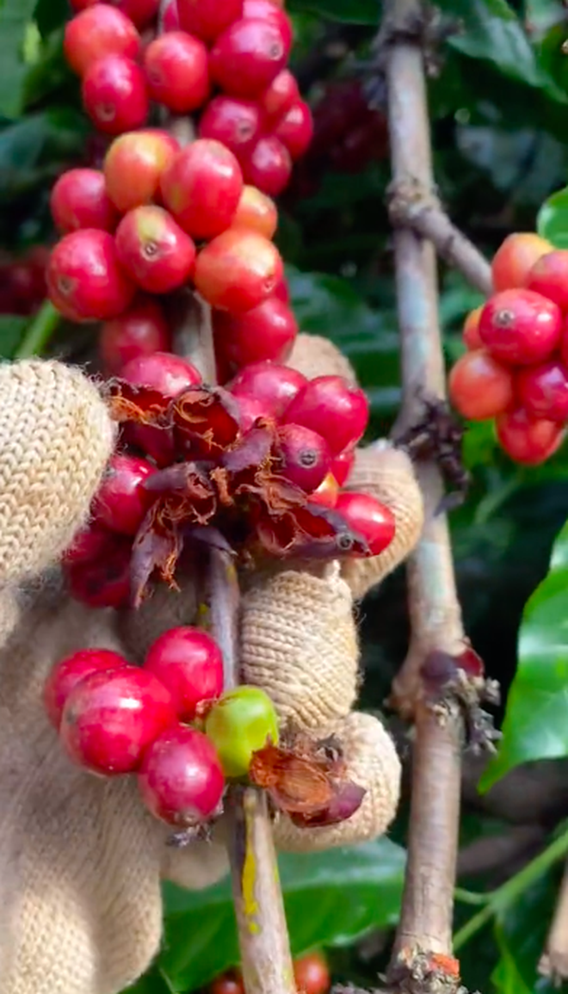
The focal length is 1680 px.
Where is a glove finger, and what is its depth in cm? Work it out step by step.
Pixel: (363, 773)
Endpoints: (314, 851), (387, 731)
Apparent size = sqrt((387 - 314)**2 + (851 - 731)**2) = 140 px
True size ~ 2.2 cm
Depth = focal length * true size / apparent size = 1680 * 2.2 / 140 = 26.4 cm
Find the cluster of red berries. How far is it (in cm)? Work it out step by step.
Pixel: (161, 723)
Endpoints: (46, 683), (274, 743)
Apparent size = sqrt((274 - 46)**2 + (743 - 683)**2) = 236 px
True size ~ 3.2 cm
Depth = focal length * true size / apparent size = 1680 * 3.2 / 236 = 22.8 cm
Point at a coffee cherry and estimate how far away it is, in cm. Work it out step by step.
Pixel: (114, 719)
Endpoints: (70, 756), (160, 683)
Apparent size = sqrt((160 - 70)**2 + (756 - 683)**2) = 116 px
True size ~ 1.6 cm
Depth = focal length * true size / apparent size = 1680 * 1.6 / 116 = 23.2 cm
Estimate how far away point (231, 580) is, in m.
0.251
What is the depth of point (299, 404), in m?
0.248
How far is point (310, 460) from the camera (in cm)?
23.8
